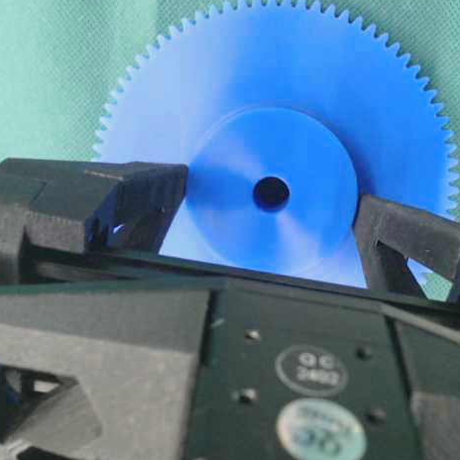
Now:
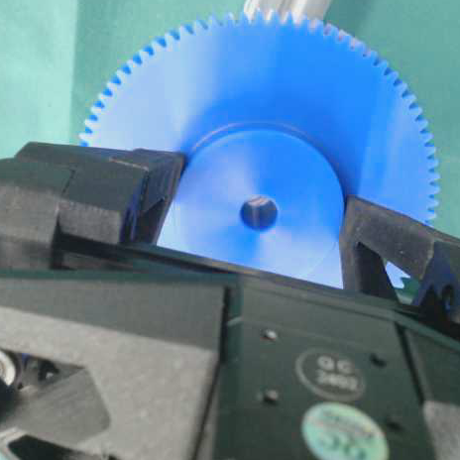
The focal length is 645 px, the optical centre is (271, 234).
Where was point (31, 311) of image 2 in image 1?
moved
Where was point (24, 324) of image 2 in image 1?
moved
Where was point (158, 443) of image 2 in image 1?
moved
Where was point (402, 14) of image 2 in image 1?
out of view
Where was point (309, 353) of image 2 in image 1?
moved
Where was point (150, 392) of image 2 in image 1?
moved
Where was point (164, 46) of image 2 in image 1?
moved
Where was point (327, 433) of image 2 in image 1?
moved
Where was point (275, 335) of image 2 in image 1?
moved
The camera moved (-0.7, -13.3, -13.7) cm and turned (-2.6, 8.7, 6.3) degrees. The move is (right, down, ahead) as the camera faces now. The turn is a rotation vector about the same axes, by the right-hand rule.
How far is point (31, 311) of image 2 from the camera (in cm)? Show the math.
Match in image 1: it moved, so can't triangulate
Estimated depth ≈ 8.9 cm
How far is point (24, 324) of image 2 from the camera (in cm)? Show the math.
Match in image 1: it moved, so can't triangulate
Estimated depth ≈ 8.9 cm
